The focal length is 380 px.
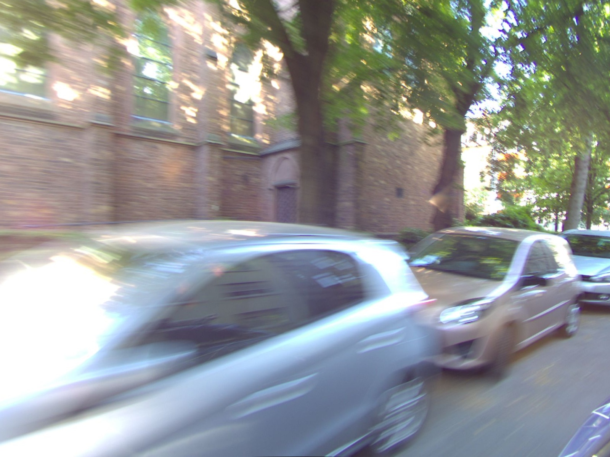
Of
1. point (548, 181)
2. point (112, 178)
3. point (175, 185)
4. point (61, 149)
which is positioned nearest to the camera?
point (61, 149)

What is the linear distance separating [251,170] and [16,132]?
10.3 meters

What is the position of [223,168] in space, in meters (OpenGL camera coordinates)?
(-4.21, 3.01, -19.54)

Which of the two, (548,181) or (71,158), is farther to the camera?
(548,181)

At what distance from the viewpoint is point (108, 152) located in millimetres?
14874

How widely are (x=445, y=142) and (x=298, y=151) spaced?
6.08m

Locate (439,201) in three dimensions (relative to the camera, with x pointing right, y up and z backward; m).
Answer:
(4.46, 0.86, -12.63)

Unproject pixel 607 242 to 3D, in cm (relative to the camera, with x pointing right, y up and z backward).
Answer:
(754, -34, -952)

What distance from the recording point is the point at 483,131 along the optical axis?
1784 centimetres

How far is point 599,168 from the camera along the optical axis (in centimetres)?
2531

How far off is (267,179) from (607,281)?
16.0 metres

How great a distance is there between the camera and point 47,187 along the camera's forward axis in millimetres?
14579

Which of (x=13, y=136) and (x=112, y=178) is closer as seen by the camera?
(x=13, y=136)

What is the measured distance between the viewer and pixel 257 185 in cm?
2090

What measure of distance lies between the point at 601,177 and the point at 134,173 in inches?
1249

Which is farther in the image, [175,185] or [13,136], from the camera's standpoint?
[175,185]

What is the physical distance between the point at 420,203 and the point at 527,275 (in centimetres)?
1915

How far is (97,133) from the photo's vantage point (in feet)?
47.9

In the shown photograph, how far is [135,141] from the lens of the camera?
54.6 ft

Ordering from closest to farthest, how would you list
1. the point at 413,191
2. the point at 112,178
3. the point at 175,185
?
the point at 112,178
the point at 175,185
the point at 413,191

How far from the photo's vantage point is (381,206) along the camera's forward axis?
20.2m

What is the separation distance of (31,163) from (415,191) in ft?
61.6

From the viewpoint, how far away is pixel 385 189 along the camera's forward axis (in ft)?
67.2
